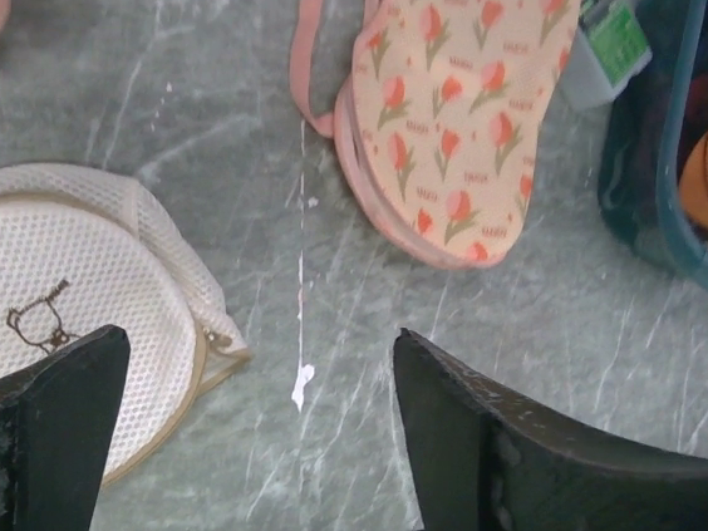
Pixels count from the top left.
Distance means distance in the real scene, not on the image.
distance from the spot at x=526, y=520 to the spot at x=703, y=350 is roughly 70.0 cm
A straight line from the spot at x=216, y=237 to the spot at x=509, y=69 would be 28.6 cm long.
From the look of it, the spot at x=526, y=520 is 7.2 cm from the camera.
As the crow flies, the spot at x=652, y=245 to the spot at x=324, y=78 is 37.9 cm.
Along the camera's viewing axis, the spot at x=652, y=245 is 58.3 cm out.
